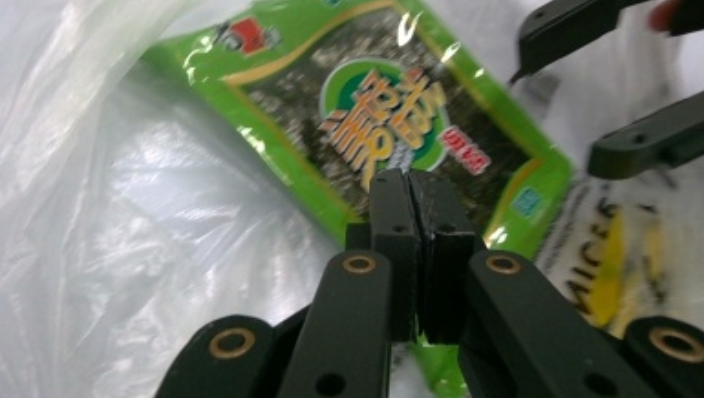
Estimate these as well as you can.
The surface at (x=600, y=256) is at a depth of 167 millimeters.
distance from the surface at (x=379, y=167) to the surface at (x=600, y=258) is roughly 110 millimeters
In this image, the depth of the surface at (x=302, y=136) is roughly 125 millimeters.
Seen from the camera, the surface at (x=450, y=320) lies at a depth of 79 millimeters.
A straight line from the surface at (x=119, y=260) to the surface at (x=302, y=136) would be 63 millimeters long.
